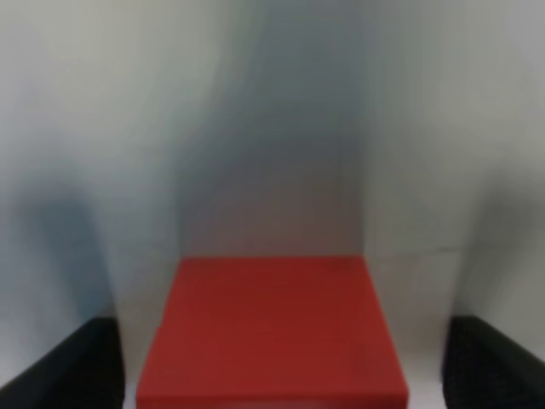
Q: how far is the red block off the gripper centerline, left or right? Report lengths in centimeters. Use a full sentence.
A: For the fingers to line up with the red block, the hand should shift 0.7 centimeters to the left.
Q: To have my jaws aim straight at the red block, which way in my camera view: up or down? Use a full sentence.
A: To aim directly at the red block, the end effector must shift, in its own camera frame, up.
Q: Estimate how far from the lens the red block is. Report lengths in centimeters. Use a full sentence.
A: Seen from the camera, the red block lies at a depth of 9.4 centimeters.
